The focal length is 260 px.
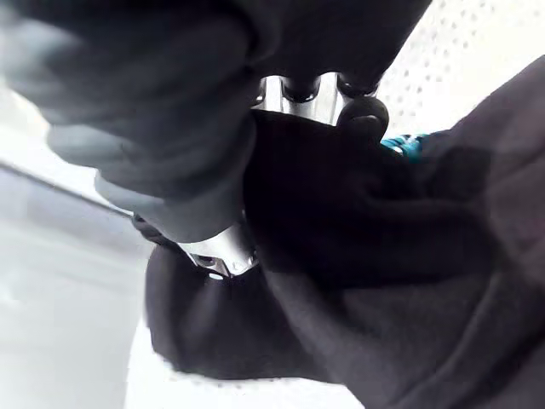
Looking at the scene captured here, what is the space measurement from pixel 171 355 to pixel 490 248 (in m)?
0.122

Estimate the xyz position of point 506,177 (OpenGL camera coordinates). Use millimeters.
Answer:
(95, 14, -100)

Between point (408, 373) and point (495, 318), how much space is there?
0.030 metres

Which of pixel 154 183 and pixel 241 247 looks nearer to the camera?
pixel 154 183

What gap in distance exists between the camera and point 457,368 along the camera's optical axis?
0.072m

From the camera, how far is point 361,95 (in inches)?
3.30

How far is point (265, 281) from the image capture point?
3.89 inches

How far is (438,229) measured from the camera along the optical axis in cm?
9.5

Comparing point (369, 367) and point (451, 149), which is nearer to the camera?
point (369, 367)

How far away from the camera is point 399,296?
89 mm

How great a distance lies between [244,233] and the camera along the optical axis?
0.301 feet

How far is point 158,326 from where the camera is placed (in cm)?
9.8

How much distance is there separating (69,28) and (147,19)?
0.011 metres

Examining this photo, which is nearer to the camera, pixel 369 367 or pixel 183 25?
pixel 183 25

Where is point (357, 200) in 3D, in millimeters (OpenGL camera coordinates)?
(33, 5, -92)

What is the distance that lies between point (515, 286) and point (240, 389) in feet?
0.399

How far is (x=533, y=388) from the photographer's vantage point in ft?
0.273
